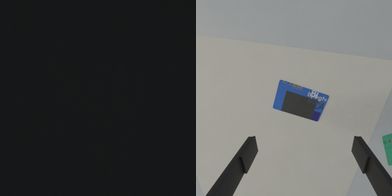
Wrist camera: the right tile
Now determine: the point at [253, 144] or the point at [221, 70], which is farther from the camera? Tell me briefly.
That would be the point at [221, 70].
Depth estimate for the card near [299, 100], please. (in cm) Tell me briefly.
It's roughly 17.9 cm from the lens.
Please report the distance between the lens and the point at [313, 60]. (in cm) Tell me briefly.
I'd estimate 15.5 cm.
Find the difference in distance from the camera, the point at [274, 121] versus the point at [386, 18]. (in cm) Tell me briefly.
Around 7.5 cm deeper.
What distance separates the point at [231, 57] from the camera (cm)? Tell me briefly.
That's 16.9 cm.
